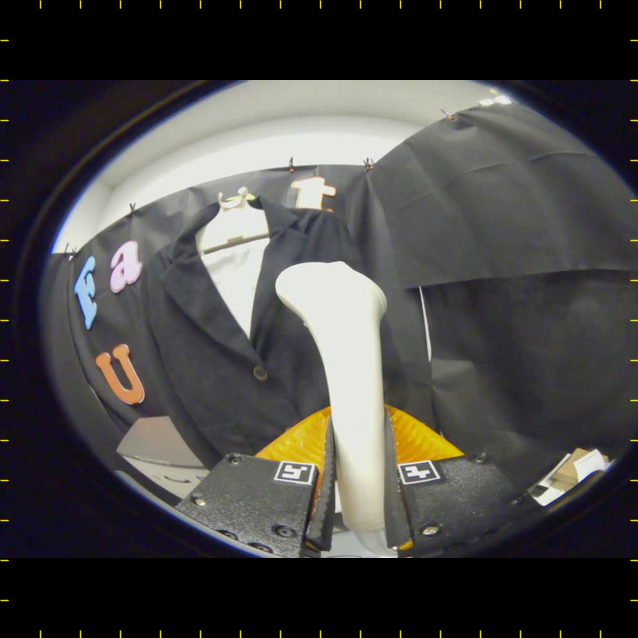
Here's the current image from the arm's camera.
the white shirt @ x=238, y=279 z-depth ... 32 cm
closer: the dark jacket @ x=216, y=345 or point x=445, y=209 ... The dark jacket @ x=216, y=345
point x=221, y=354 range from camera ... 29 cm
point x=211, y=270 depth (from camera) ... 31 cm
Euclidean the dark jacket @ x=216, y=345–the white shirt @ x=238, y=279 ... 12 cm
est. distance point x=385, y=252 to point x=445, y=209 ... 41 cm
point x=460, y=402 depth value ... 77 cm
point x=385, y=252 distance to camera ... 92 cm
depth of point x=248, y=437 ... 28 cm
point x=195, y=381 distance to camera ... 28 cm
